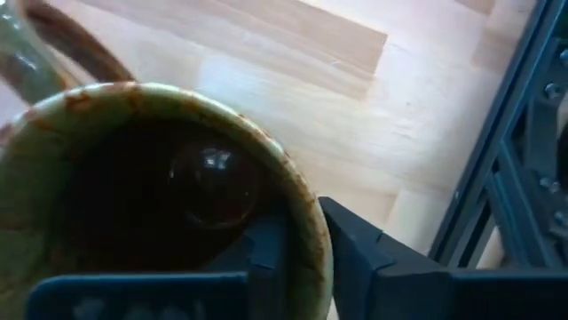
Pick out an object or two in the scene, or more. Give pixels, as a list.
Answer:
- handle [61,44]

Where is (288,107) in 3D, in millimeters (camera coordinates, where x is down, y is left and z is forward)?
(-33, -3, 182)

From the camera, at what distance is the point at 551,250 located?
131 millimetres

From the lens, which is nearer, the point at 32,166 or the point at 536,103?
the point at 32,166

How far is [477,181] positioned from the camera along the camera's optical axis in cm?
18.1

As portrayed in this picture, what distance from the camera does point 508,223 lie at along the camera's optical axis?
150 mm

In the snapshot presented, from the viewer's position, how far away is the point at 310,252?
7.7cm

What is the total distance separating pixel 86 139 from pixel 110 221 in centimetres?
4.3

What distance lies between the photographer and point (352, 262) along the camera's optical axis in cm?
7.3

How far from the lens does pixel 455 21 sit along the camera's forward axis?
0.181 metres

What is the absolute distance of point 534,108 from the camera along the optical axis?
16.1 centimetres

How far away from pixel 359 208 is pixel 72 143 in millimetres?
166

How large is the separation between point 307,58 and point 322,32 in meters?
0.018

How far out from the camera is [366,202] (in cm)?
19.7

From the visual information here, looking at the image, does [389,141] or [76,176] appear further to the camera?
[389,141]

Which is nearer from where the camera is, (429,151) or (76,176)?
(76,176)

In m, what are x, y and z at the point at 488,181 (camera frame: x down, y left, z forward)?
(0.013, -0.122, 0.171)

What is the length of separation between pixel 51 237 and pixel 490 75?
9.66 inches
